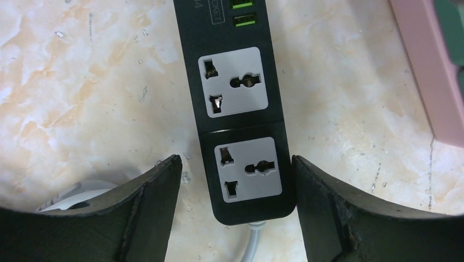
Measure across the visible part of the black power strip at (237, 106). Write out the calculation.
True size ≈ 4.8 cm
Edge pixels: (194, 114), (280, 100)
Apparent size = √((280 − 194)² + (114 − 100)²) = 87 px
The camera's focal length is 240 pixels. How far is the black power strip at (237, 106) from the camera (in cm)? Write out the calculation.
Depth = focal length × true size / apparent size = 240 × 4.8 / 87 = 13.2 cm
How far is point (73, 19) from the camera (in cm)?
15.7
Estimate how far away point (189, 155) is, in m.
0.164
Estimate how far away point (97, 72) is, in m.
0.160
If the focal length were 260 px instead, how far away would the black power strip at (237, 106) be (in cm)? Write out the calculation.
Depth = focal length × true size / apparent size = 260 × 4.8 / 87 = 14.3 cm
